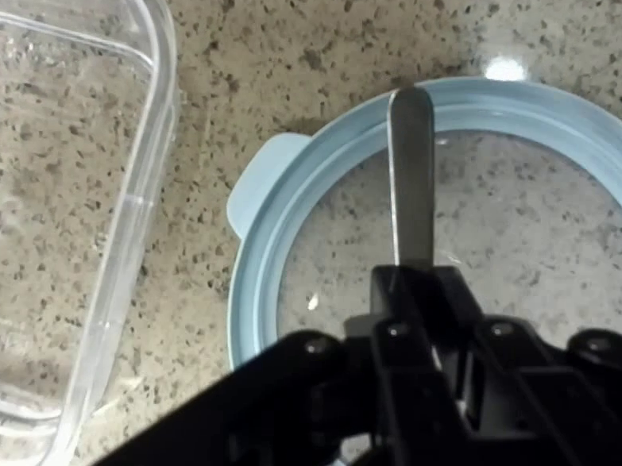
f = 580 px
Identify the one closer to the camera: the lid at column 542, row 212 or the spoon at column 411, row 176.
spoon

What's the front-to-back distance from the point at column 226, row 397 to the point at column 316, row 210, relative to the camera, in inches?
4.8

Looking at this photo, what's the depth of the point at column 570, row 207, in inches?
9.0

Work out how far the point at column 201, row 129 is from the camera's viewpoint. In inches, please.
9.3

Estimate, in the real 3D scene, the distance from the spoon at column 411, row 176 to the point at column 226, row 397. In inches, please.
4.0

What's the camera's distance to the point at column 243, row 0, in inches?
9.4

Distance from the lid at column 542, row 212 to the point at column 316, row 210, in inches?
3.5

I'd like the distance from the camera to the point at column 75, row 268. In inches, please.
9.3

